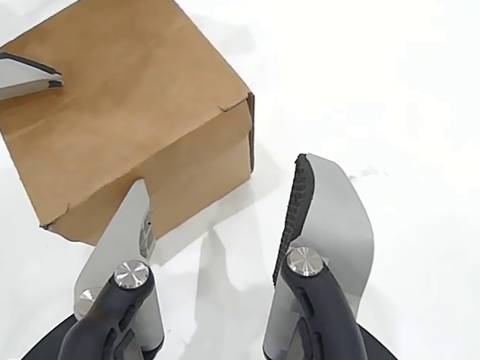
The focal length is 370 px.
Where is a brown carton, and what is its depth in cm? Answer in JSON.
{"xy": [147, 102], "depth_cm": 12.7}
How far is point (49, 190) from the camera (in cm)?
12.0
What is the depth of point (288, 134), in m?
0.205
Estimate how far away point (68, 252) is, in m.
0.196
